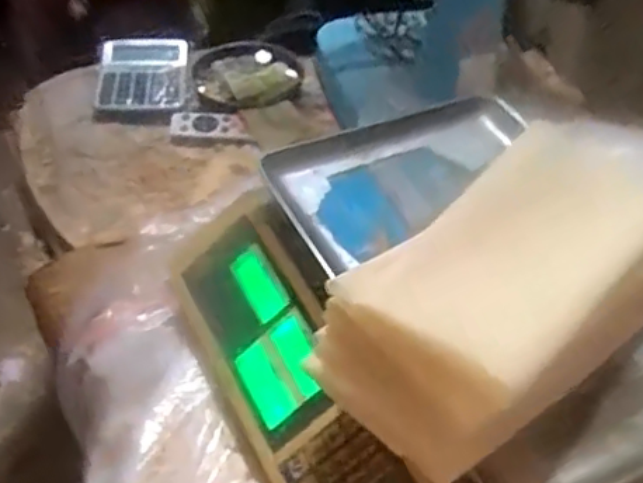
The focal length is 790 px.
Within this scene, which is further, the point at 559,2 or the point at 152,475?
the point at 559,2

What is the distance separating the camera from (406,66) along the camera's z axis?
0.911m

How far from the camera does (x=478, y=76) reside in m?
0.842

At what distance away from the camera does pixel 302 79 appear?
0.951 meters

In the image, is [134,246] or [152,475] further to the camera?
[134,246]

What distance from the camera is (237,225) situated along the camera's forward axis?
2.078 feet

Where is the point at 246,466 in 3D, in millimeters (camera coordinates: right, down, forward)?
(-53, 159, 553)

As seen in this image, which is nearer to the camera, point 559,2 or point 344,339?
point 344,339

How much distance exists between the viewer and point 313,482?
513 mm

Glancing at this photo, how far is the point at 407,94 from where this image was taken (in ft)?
2.925

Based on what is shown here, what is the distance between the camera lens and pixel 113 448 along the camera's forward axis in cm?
58.5

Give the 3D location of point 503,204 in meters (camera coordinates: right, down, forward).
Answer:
(0.114, -0.023, 0.510)

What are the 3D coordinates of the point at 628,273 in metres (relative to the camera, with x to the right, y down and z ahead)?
(0.189, 0.020, 0.502)

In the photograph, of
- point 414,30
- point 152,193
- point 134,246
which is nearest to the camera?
point 134,246

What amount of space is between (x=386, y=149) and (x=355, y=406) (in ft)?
0.818

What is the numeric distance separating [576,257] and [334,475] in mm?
202

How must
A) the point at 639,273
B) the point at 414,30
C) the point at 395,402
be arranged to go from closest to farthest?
the point at 395,402 < the point at 639,273 < the point at 414,30

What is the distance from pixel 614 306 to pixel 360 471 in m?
0.186

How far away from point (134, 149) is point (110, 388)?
319mm

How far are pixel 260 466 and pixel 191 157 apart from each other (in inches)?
16.19

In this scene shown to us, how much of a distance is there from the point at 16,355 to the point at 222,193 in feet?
2.172

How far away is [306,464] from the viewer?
520 mm

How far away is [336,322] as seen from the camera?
0.465 meters
